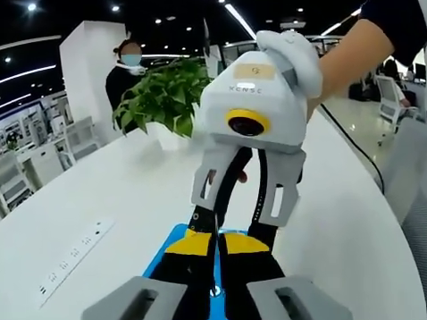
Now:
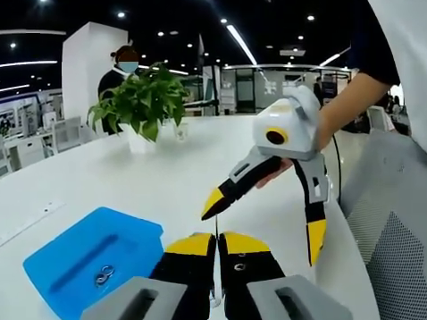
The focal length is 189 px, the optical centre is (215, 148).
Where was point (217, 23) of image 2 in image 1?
[215, 4]
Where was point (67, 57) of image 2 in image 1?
[66, 59]
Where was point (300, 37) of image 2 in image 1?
[300, 10]
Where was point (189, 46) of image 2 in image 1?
[189, 29]
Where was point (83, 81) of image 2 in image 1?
[86, 81]
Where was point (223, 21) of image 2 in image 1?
[221, 0]
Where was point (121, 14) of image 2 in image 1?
[115, 8]
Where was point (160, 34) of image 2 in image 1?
[157, 21]
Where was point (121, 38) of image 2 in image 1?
[119, 32]
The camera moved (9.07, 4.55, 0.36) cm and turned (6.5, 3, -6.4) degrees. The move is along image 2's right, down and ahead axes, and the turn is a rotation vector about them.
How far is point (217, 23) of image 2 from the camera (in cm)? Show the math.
In image 1: (215, 4)
Lens distortion: too large to triangulate
Estimated depth ≈ 370.2 cm
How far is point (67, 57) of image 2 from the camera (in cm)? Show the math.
In image 1: (66, 59)
Lens distortion: too large to triangulate
Estimated depth ≈ 247.5 cm
